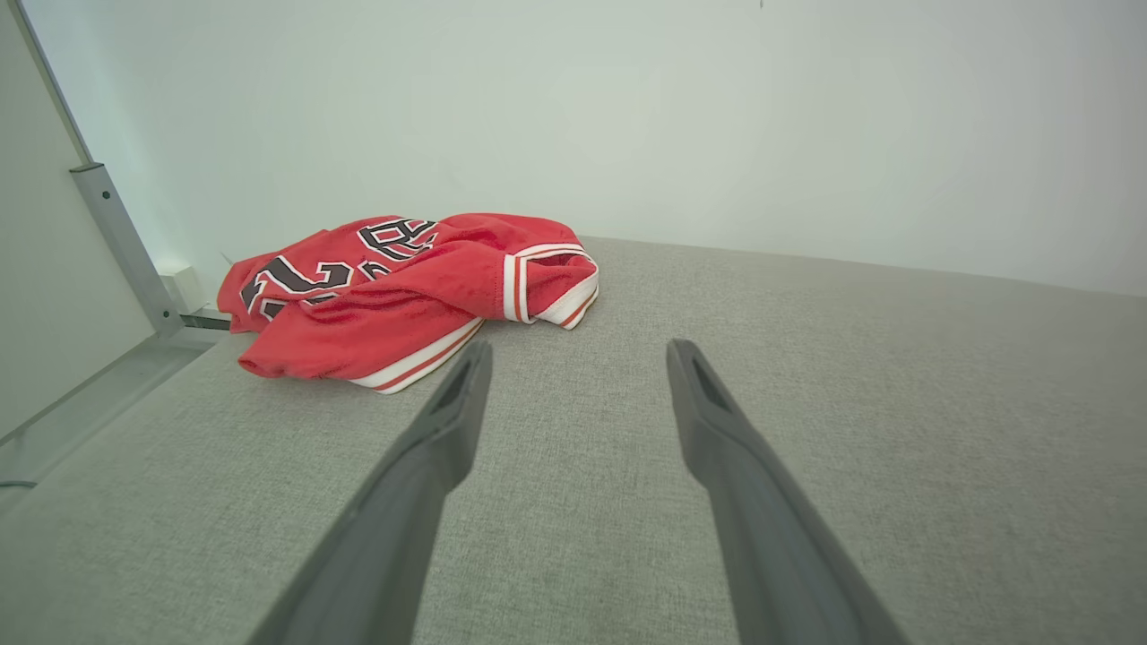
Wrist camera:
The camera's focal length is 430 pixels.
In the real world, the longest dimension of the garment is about 0.260 meters.
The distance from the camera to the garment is 0.259 meters.
